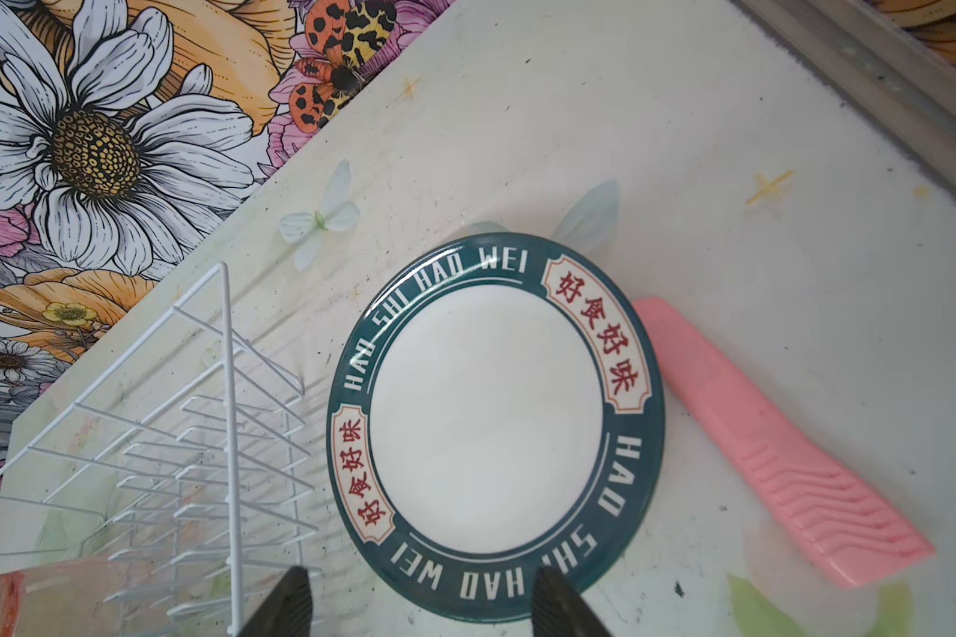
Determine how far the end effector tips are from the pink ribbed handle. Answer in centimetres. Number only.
18.1
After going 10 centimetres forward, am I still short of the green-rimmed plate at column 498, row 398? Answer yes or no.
Yes.
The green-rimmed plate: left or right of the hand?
right
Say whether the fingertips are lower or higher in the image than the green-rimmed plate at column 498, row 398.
Lower.
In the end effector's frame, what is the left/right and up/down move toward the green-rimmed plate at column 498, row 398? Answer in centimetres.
right: 5.0 and down: 4.3
